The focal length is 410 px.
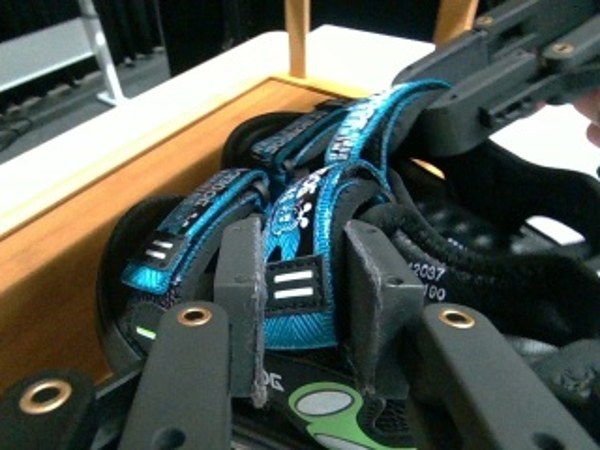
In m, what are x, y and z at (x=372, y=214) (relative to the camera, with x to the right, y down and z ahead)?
(0.020, -0.003, 0.117)

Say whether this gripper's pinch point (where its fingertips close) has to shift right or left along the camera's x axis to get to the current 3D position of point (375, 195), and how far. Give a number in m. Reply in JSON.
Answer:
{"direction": "right", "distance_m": 0.023}

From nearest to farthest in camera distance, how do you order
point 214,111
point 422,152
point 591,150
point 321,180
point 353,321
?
point 353,321, point 321,180, point 422,152, point 591,150, point 214,111

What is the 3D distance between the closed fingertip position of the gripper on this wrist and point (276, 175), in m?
0.068

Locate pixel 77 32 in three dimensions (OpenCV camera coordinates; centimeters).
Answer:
(-93.9, -81.4, 163.4)

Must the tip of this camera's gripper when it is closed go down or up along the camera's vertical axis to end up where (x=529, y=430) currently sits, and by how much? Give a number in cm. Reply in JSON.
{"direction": "down", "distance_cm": 1.7}

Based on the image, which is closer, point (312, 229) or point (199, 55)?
point (312, 229)

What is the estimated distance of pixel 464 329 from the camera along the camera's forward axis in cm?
6.8

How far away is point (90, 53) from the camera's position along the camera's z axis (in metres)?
1.707

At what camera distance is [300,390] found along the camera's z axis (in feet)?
0.323

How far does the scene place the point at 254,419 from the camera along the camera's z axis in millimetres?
108

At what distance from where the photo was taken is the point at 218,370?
0.057 meters

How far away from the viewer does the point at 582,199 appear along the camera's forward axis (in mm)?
136

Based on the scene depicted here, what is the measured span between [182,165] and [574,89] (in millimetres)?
244

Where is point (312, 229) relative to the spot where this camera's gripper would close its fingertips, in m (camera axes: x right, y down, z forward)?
(0.003, -0.006, -0.016)

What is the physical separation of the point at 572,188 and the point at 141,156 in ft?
0.942

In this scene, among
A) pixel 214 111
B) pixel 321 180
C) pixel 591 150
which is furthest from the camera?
pixel 214 111

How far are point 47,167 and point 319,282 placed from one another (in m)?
0.310

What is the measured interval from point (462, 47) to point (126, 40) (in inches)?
101.95

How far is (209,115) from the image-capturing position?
36.3 cm

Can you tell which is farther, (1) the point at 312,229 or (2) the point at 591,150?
(2) the point at 591,150

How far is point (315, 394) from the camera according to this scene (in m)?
0.098

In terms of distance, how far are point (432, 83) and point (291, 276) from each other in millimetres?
104

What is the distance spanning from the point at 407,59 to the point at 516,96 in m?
0.323

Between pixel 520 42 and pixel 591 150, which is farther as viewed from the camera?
pixel 591 150

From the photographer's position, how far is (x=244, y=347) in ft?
0.246

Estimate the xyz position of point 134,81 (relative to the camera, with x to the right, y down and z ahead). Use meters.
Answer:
(-0.920, -0.796, 2.178)
